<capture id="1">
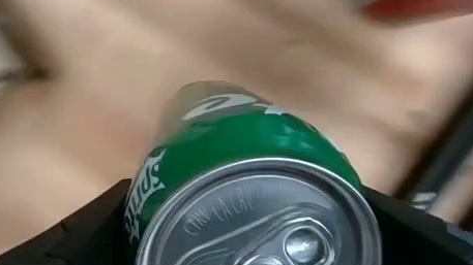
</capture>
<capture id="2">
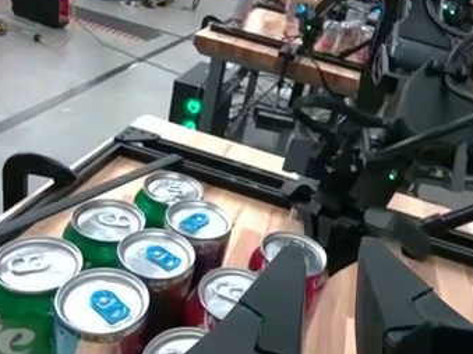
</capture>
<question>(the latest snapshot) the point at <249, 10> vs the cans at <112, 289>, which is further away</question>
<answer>The point at <249, 10>, by depth.</answer>
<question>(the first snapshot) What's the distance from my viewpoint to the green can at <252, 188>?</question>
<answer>That's 6.9cm.</answer>
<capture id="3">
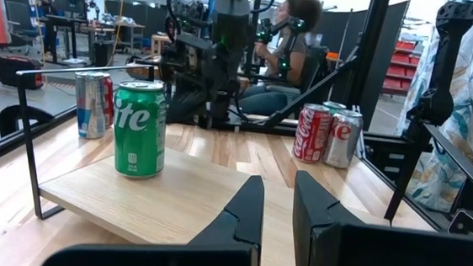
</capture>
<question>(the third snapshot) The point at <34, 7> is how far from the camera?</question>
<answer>It's 461.9cm away.</answer>
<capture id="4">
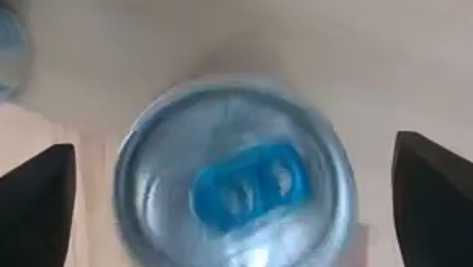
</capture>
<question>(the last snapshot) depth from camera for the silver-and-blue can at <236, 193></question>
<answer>The depth is 12.1cm.</answer>
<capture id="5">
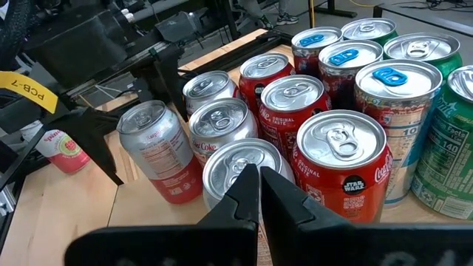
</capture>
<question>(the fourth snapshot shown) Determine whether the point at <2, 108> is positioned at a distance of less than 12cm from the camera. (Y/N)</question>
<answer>N</answer>
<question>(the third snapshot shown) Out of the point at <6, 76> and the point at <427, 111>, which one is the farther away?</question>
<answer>I'd go with the point at <6, 76>.</answer>
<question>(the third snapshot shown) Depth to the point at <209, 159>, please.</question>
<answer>It's 57.3cm away.</answer>
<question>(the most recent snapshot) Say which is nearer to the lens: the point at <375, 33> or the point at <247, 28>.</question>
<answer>The nearer one is the point at <375, 33>.</answer>
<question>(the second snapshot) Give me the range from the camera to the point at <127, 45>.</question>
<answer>I'd estimate 429.9cm.</answer>
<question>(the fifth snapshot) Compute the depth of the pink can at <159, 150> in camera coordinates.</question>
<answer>Roughly 23.4cm from the viewpoint.</answer>
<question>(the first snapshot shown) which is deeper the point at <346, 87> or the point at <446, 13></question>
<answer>That would be the point at <346, 87>.</answer>
